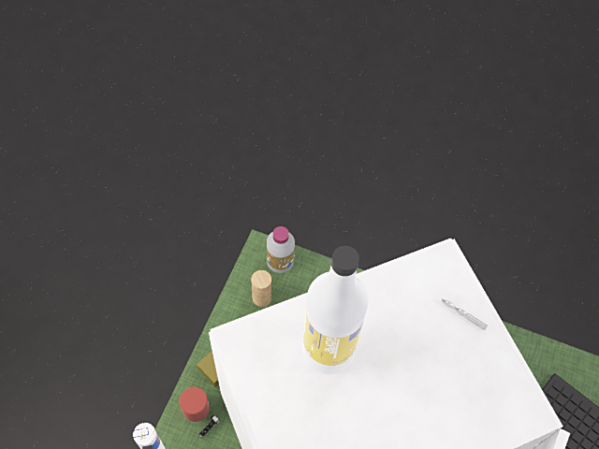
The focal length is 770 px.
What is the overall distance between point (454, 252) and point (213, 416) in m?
0.517

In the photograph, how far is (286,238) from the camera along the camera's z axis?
142.4cm

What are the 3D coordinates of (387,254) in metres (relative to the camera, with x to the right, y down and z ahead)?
(0.286, 0.099, 2.493)

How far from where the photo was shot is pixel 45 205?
254.2 cm

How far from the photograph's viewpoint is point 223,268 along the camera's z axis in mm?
2451

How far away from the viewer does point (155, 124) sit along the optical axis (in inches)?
106.71

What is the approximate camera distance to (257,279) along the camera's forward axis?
4.631 ft

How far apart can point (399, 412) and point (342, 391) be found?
85mm

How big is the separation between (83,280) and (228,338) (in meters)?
1.419

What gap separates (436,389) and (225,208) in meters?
1.557

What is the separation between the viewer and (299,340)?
112.1 cm

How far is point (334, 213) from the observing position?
256.0cm

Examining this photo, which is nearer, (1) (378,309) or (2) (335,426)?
(2) (335,426)

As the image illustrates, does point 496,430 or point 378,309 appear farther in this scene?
point 378,309

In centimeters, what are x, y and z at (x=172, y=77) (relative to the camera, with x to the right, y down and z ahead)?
(-46.4, -53.9, 281.4)

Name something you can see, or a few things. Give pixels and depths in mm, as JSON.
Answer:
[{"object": "cylinder", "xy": [261, 288], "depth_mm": 1404}, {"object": "bottle", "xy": [280, 250], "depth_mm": 1439}]

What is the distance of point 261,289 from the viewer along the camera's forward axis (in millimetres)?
1408
